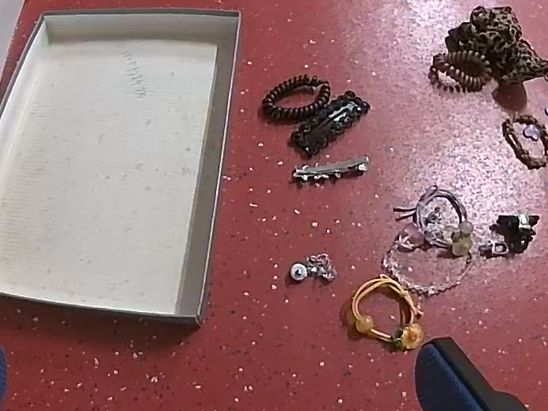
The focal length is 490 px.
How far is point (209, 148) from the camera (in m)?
0.419
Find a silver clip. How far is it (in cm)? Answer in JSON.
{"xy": [306, 173], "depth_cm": 39.8}
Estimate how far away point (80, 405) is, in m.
0.337
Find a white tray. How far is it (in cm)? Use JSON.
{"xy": [94, 191], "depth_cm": 40.9}
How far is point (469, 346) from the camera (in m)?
0.328
